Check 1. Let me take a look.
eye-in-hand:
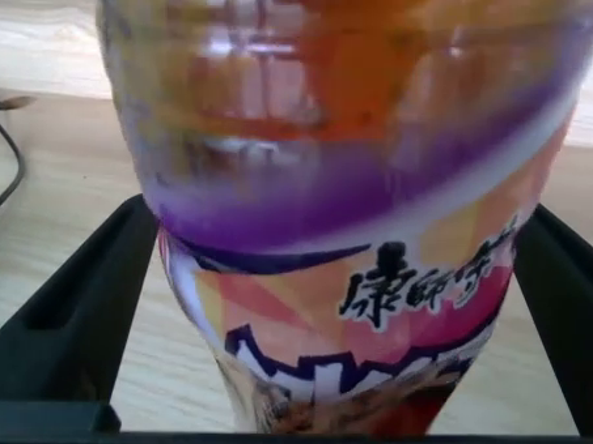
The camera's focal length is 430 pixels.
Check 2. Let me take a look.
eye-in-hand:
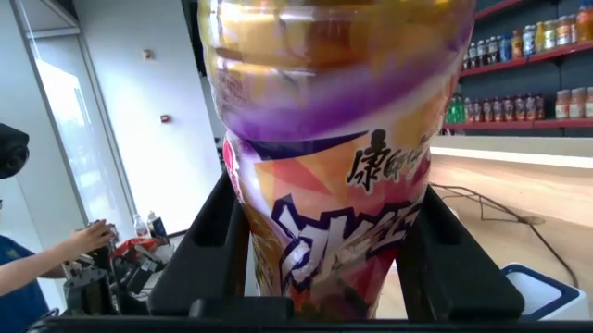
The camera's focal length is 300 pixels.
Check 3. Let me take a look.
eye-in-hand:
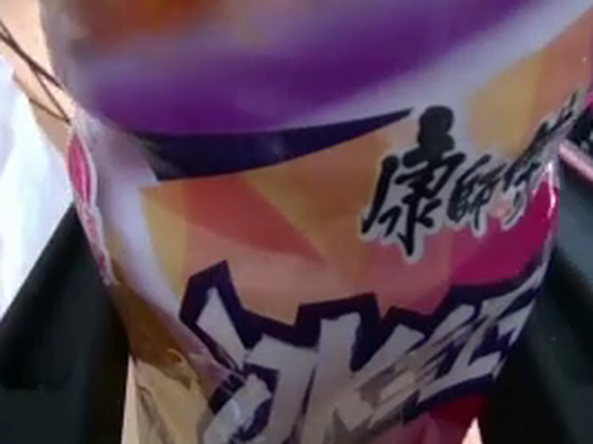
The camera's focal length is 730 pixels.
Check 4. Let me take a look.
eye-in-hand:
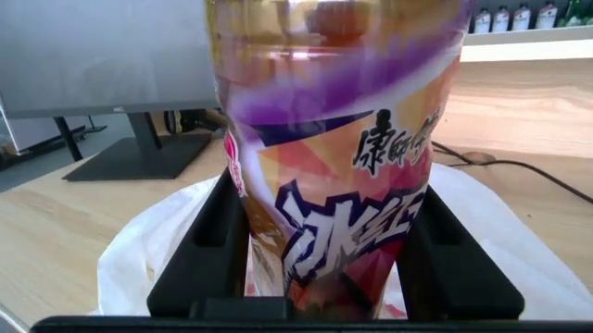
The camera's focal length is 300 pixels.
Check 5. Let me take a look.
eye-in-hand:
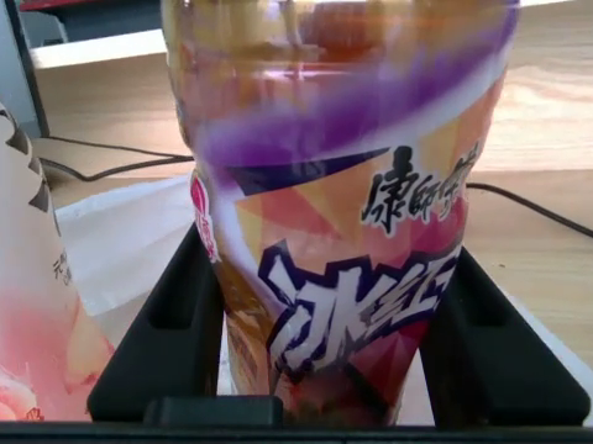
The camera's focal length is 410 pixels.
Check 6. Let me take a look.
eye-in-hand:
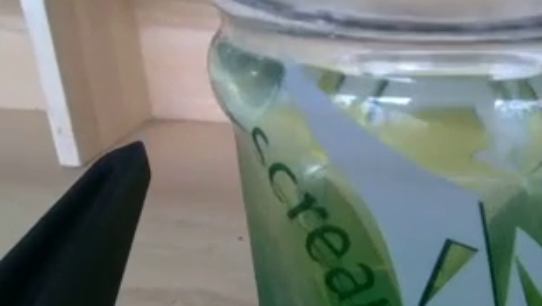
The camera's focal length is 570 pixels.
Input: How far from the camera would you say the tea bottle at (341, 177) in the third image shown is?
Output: ~6.6 cm.
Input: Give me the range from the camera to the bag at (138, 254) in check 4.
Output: ~25.5 cm.
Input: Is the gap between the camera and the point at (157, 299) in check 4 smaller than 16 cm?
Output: Yes.
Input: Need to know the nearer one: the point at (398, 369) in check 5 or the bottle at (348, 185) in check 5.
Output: The bottle at (348, 185) in check 5.
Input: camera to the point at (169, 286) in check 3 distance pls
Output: ~7.5 cm.
